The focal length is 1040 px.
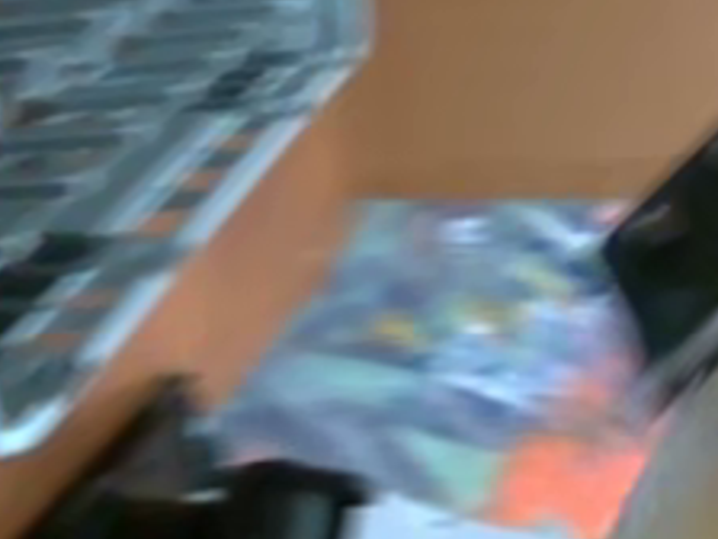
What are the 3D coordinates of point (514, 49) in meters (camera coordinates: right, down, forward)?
(0.140, -0.195, 0.928)

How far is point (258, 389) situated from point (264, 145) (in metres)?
0.590

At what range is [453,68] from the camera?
950 mm

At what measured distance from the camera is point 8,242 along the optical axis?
0.495m

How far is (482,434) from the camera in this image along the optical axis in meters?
1.095

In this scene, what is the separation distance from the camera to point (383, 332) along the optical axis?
42.51 inches

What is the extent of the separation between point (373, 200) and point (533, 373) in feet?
0.786

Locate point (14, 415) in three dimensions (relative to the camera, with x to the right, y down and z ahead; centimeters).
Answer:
(-12.3, 5.3, 38.1)

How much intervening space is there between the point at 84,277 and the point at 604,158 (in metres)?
0.592

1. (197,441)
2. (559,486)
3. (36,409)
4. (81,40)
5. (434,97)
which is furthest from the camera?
(559,486)

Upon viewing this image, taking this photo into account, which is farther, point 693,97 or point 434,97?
point 434,97

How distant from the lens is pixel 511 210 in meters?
0.989

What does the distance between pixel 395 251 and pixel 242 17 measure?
1.360 ft

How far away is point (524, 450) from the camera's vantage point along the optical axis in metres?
1.089

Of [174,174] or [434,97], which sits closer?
[174,174]

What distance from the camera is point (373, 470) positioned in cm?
115.1

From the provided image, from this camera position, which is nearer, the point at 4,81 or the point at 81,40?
the point at 4,81

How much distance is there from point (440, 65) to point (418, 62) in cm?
2.1

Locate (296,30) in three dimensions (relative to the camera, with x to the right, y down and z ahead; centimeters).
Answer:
(-4.1, -16.0, 70.9)

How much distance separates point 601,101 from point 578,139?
1.61 inches

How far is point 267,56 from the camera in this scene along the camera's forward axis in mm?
672

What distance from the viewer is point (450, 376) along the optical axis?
1.079m

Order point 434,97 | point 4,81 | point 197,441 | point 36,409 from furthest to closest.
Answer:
point 434,97 > point 197,441 > point 4,81 > point 36,409
